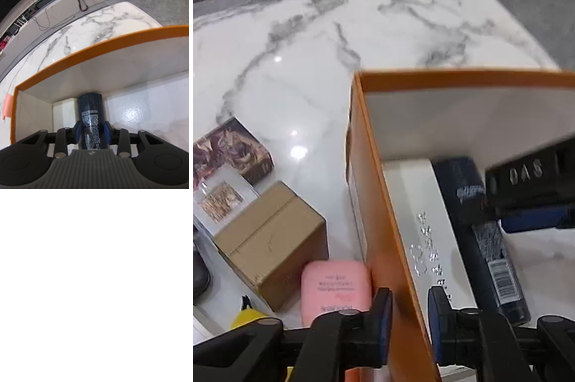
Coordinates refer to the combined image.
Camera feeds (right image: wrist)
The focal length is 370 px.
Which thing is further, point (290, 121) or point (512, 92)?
point (290, 121)

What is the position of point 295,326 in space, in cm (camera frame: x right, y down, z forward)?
(-6.2, 9.2, 23.8)

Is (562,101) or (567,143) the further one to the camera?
(562,101)

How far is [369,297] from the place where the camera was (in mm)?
216

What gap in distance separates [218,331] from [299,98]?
0.227 meters

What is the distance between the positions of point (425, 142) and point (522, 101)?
3.08 inches

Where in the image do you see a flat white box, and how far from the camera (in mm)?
(423, 218), 256 mm

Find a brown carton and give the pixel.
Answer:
(274, 244)

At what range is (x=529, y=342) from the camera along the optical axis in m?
0.090

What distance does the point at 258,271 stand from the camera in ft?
0.650

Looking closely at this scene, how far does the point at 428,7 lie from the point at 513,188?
404 millimetres

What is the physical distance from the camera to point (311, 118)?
339 mm

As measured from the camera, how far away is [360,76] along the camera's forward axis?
0.203 metres

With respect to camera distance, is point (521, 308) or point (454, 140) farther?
point (454, 140)

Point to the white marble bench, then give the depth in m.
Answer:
[263,59], 0.380 m

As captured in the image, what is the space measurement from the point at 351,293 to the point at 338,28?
1.103 ft

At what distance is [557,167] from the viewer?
140 millimetres

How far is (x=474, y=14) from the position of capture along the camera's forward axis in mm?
483

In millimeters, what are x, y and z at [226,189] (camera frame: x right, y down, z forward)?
(-107, -2, 236)

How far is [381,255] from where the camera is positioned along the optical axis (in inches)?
7.24
